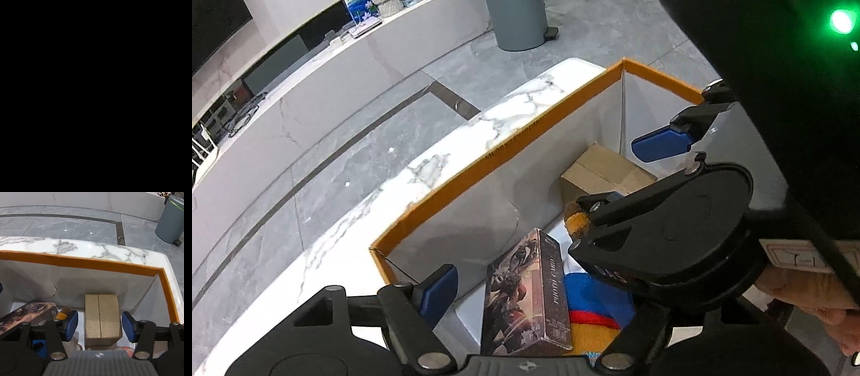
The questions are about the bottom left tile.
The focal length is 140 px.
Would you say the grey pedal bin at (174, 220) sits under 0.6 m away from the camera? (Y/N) N.
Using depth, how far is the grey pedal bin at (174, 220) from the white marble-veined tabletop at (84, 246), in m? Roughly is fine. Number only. 1.04
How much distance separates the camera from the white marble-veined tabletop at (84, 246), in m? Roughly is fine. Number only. 0.34
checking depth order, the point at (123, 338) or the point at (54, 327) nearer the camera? point at (54, 327)
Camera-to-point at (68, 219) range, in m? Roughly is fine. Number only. 1.19
